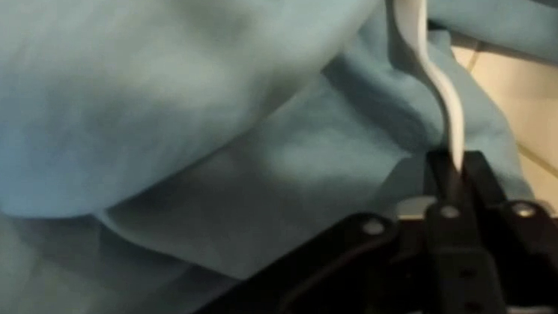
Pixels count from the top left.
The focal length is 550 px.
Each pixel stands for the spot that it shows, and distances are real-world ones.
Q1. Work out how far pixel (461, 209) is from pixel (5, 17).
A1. 9.9 centimeters

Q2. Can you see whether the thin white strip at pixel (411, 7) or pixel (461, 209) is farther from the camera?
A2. The thin white strip at pixel (411, 7)

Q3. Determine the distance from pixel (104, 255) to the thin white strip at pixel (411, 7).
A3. 10.3 centimeters

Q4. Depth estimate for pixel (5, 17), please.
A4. 9.5 centimeters

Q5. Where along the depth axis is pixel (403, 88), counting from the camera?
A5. 15.3 centimeters

